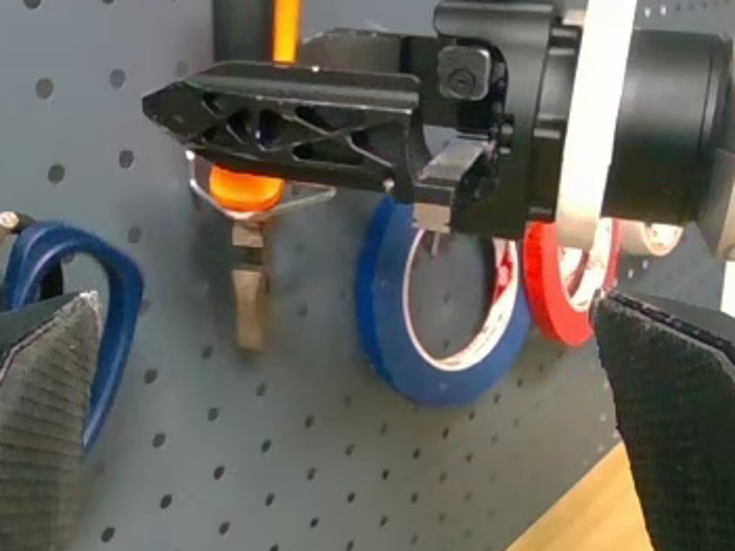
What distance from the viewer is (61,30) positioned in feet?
0.736

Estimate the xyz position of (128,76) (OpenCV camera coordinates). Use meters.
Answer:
(-0.073, -0.061, 0.244)

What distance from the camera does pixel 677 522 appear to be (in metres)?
0.090

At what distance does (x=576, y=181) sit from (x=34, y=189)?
14.7 cm

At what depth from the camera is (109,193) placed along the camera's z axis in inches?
9.77

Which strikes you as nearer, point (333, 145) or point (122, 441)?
point (333, 145)

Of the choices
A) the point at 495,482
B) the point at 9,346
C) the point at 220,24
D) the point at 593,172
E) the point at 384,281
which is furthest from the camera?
the point at 495,482

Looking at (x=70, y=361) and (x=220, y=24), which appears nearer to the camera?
(x=70, y=361)

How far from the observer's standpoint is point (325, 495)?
0.367m

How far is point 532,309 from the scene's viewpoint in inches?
17.13

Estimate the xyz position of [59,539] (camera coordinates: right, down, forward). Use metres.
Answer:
(-0.033, 0.029, 0.087)

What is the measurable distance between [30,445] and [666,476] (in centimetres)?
6.6

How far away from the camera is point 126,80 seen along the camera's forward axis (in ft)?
0.800

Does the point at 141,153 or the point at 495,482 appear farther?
the point at 495,482

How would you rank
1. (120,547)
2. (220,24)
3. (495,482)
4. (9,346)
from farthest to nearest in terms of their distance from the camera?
(495,482) → (120,547) → (220,24) → (9,346)

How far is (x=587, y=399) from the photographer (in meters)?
0.551

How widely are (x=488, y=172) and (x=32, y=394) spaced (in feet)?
0.482

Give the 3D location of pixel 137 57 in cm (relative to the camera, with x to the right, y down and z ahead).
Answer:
(-7.1, -6.7, 24.5)

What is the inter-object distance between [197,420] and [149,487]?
0.095 feet

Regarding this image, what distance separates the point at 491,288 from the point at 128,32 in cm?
23.8

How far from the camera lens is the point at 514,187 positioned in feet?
0.681

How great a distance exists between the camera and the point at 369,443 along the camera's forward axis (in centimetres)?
38.2

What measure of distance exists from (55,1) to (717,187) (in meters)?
0.178
